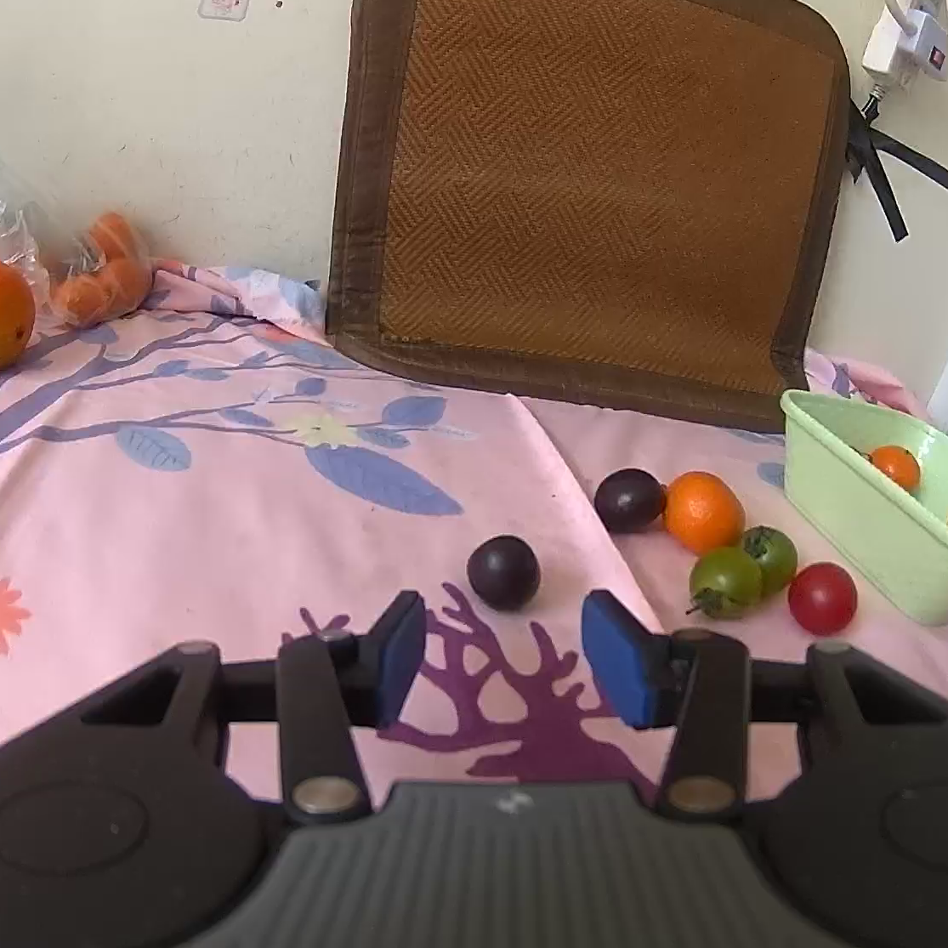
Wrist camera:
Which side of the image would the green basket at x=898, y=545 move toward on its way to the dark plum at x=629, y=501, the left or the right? Left.
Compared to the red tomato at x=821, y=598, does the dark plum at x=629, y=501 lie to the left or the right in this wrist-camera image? Left.
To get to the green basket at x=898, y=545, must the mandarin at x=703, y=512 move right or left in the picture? Right.
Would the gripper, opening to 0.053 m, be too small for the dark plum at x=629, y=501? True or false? False.
